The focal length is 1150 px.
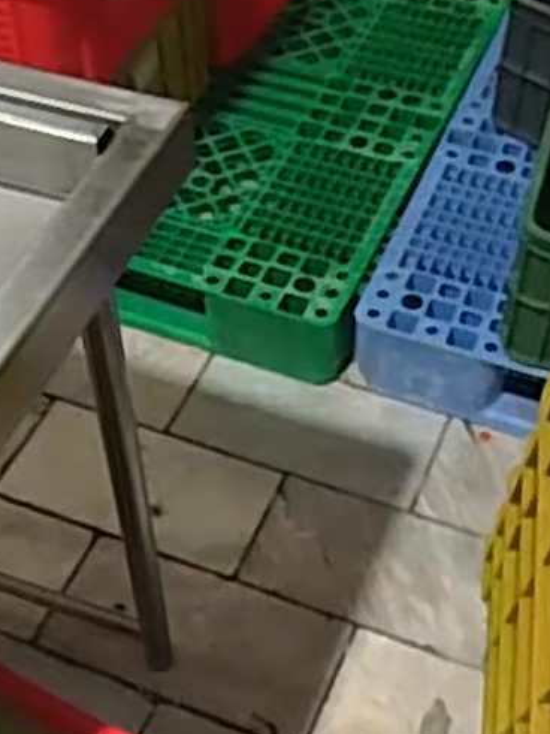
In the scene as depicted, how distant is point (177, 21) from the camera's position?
1.952 m

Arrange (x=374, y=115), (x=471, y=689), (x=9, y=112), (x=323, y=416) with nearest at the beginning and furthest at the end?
1. (x=9, y=112)
2. (x=471, y=689)
3. (x=323, y=416)
4. (x=374, y=115)

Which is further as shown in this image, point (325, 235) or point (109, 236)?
point (325, 235)

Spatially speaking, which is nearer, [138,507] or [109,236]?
[109,236]

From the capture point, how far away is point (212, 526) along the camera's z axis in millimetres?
1688

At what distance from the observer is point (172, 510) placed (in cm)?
173.7

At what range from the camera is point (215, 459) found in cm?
178.8

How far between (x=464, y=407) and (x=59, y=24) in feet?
2.636

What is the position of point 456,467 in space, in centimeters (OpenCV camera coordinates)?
(27.2, 15.2, 172.1)

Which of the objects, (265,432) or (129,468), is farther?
(265,432)

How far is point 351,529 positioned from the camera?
5.369ft

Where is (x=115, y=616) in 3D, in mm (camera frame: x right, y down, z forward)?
(-219, 343, 1551)

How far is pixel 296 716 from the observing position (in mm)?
1462

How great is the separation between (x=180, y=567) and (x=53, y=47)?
0.736 m

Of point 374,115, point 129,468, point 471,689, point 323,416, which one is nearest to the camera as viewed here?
point 129,468

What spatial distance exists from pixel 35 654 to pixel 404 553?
528 millimetres

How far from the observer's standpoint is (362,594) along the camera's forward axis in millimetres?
1570

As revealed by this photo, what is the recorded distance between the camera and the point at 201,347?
186.3cm

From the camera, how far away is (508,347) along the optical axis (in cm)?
168.4

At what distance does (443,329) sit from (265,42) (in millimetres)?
820

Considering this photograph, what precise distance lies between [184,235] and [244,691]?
2.467ft

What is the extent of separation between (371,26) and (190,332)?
2.603 feet

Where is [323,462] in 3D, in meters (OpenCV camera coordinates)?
(0.074, 0.148, 1.750)
